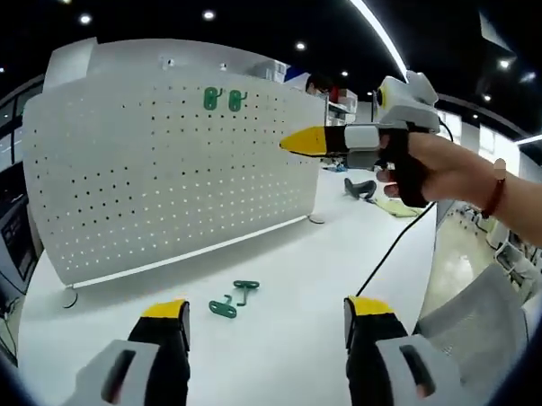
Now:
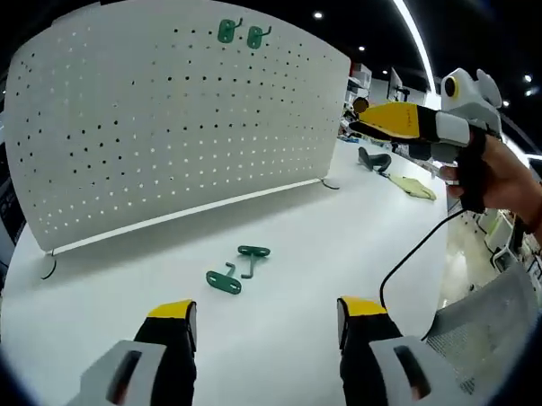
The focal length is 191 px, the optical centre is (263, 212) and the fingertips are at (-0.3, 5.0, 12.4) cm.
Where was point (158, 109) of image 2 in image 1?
[157, 159]
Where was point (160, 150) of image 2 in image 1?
[163, 191]
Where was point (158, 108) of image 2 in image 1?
[157, 158]
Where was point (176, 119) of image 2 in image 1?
[175, 166]
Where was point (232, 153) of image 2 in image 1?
[224, 192]
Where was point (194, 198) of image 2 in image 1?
[195, 238]
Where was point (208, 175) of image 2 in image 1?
[205, 212]
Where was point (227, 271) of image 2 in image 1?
[226, 301]
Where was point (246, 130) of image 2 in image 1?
[235, 173]
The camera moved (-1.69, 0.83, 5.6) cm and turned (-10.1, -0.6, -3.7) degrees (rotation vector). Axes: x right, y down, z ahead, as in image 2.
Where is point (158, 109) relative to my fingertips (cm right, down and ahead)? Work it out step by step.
In image 1: (157, 159)
Lens distortion: too large to triangulate
Depth by eye ≈ 20.4 cm
Right of the camera ≈ -14.4 cm
Down from the camera ≈ -14.2 cm
From the fingertips = (right, down, depth) - fingertips = (-14.4, -14.2, 20.4) - (-0.3, 5.0, 12.4) = (-14.1, -19.2, 8.0) cm
Between the fingers? no
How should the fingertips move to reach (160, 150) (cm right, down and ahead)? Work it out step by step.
In image 1: (163, 191)
Lens distortion: too large to triangulate
Depth by eye ≈ 24.0 cm
Right of the camera ≈ -15.2 cm
Down from the camera ≈ -9.2 cm
From the fingertips = (right, down, depth) - fingertips = (-15.2, -9.2, 24.0) - (-0.3, 5.0, 12.4) = (-14.9, -14.2, 11.6) cm
Between the fingers? no
